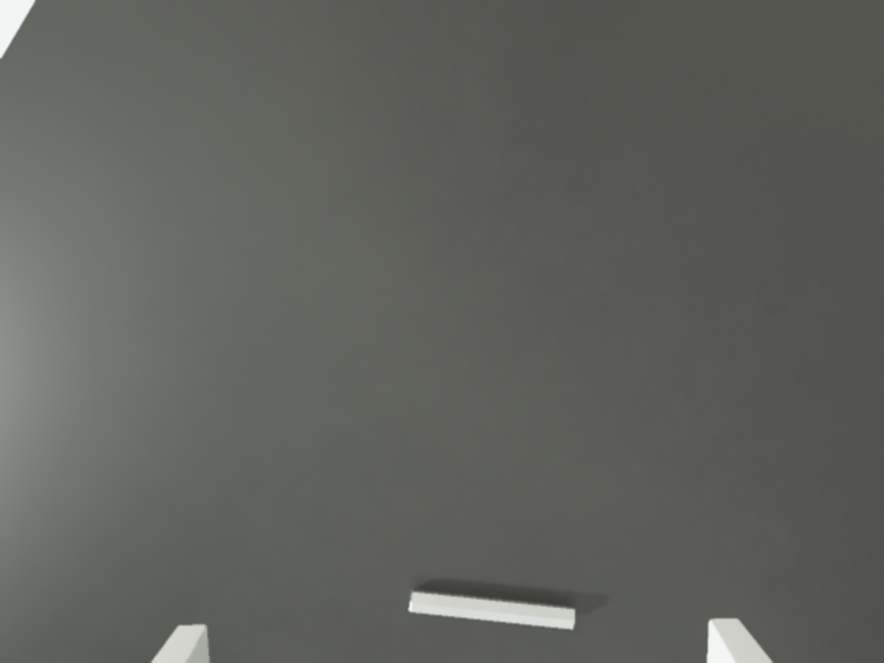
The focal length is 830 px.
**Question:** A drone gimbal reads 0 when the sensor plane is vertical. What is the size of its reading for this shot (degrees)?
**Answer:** 64

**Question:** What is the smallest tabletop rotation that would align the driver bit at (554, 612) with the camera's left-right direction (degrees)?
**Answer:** 6

